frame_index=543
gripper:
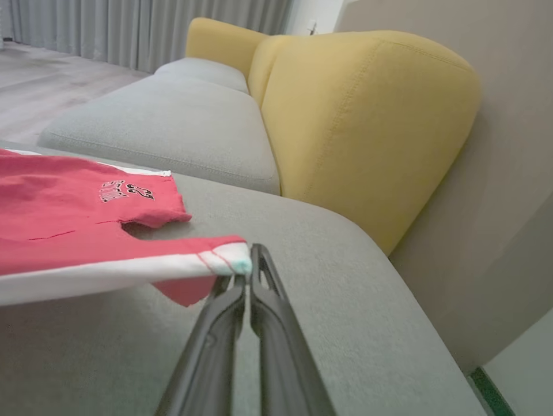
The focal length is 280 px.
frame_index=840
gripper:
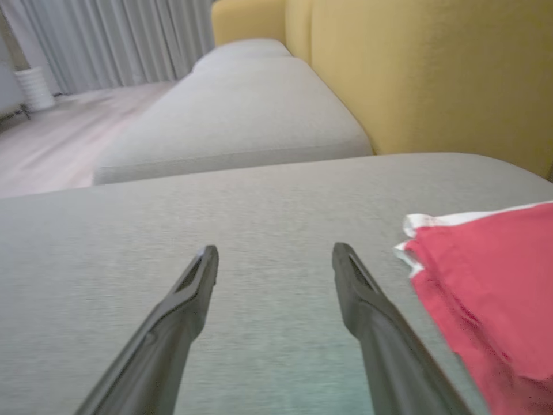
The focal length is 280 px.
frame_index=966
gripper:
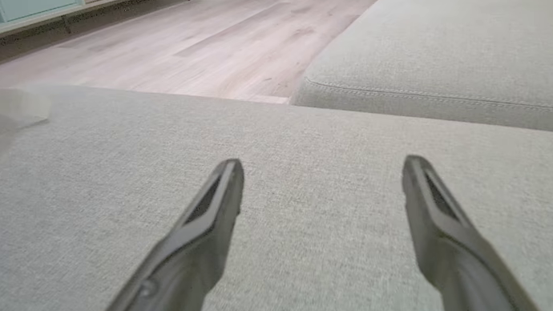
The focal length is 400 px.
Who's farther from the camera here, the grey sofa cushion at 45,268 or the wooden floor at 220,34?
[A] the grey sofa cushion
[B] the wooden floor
[B] the wooden floor
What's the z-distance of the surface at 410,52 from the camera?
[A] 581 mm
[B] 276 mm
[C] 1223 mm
[A] 581 mm
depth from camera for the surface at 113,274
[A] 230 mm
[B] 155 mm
[A] 230 mm
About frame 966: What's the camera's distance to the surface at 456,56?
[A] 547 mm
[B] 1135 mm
[A] 547 mm
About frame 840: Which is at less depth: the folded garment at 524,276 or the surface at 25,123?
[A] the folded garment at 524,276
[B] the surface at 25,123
[A] the folded garment at 524,276
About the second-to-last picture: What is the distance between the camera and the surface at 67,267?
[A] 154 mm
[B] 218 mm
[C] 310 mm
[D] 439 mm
[B] 218 mm
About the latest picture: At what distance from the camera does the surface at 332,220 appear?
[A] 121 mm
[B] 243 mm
[B] 243 mm
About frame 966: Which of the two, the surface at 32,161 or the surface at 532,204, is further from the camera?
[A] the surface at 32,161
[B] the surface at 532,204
[A] the surface at 32,161
